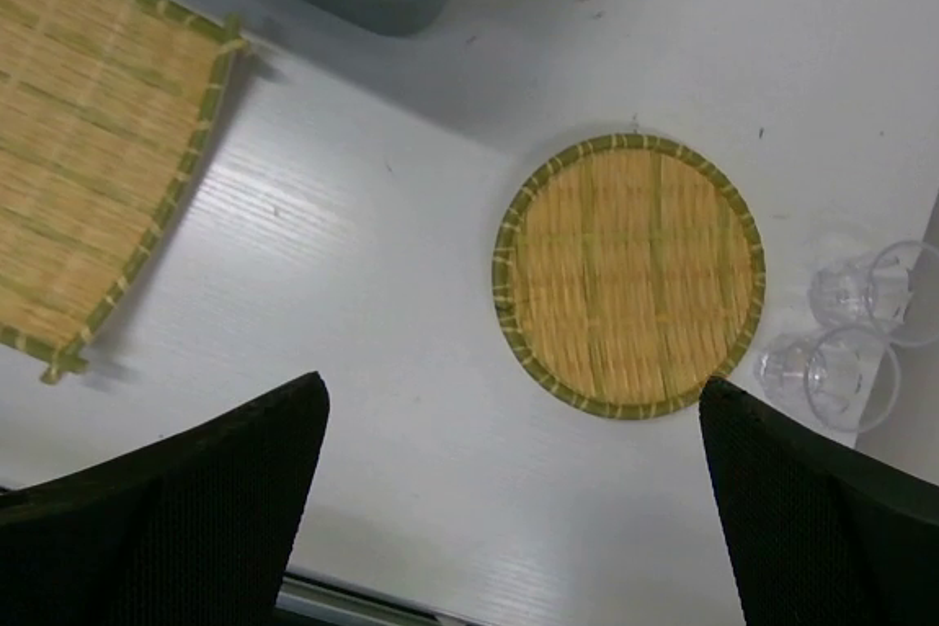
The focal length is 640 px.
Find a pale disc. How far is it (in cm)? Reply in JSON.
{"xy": [629, 277], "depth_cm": 41.0}
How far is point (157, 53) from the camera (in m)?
0.363
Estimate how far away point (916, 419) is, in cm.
43.5
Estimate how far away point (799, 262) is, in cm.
44.3
